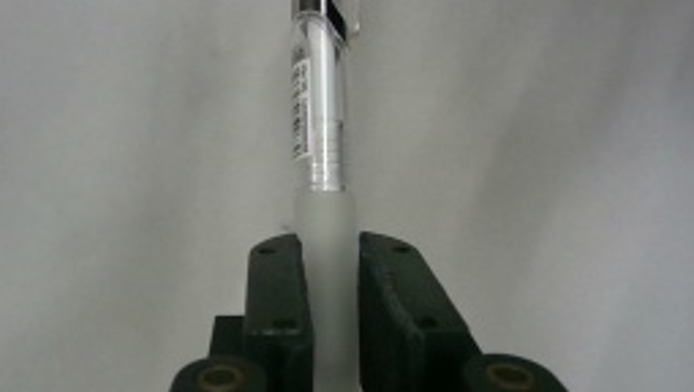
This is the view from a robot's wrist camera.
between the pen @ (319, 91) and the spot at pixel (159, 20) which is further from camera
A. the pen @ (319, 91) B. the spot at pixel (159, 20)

B. the spot at pixel (159, 20)

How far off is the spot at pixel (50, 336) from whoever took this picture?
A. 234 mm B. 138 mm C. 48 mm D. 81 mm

B. 138 mm

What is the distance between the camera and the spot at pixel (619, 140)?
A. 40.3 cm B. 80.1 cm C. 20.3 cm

C. 20.3 cm

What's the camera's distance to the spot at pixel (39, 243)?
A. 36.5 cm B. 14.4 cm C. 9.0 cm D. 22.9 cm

B. 14.4 cm

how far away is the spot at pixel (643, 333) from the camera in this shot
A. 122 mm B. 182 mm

B. 182 mm

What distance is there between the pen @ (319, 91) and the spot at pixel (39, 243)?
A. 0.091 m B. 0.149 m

A. 0.091 m

